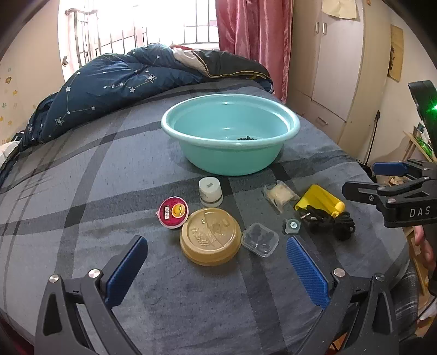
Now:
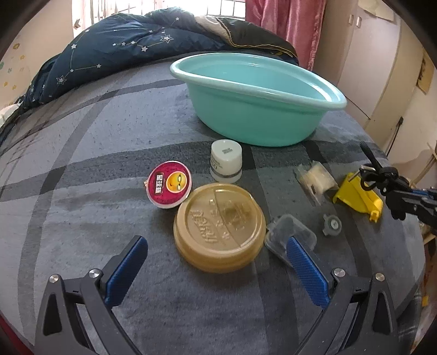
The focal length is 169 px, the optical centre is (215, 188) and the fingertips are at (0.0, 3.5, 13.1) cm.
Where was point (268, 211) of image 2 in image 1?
[243, 222]
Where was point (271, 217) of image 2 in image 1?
[245, 226]
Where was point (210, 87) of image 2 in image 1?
[195, 143]
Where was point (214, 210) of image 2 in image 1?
[205, 226]
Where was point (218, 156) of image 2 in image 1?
[203, 190]
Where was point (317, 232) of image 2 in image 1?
[280, 232]
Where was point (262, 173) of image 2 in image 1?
[237, 197]
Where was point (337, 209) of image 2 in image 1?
[298, 214]
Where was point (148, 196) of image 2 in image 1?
[161, 222]
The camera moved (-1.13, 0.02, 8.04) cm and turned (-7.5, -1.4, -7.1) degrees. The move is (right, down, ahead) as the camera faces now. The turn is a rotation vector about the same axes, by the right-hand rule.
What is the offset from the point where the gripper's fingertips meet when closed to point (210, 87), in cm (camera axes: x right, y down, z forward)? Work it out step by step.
Match in image 1: (195, 143)
Lens distortion: too large to triangulate
Depth by eye ~ 13.6 cm
Right of the camera ~ -0.4 cm
Down from the camera ~ -9.4 cm
From the fingertips = (right, down, depth) - fingertips = (-0.4, -9.4, 13.6) - (0.0, 3.5, 13.1) = (-0.4, -12.9, 0.5) cm
Between the fingers? no
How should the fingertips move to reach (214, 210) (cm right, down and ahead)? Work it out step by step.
Match in image 1: (205, 226)
Lens distortion: small
Without the rotation = (205, 226) rotated by (7.5, 1.4, 7.1) degrees = (206, 202)
Shift in x = 206 - 214 = -8 px, too small to triangulate
Depth by eye ~ 14.2 cm
Right of the camera = (x - centre x) * depth / focal length = (214 - 215) * 14.2 / 169 = -0.1 cm
Down from the camera = (y - centre y) * depth / focal length = (210 - 188) * 14.2 / 169 = 1.8 cm
From the fingertips = (right, down, depth) - fingertips = (-0.1, 1.8, 14.2) - (0.0, 3.5, 13.1) = (-0.1, -1.7, 1.1) cm
Between the fingers? no
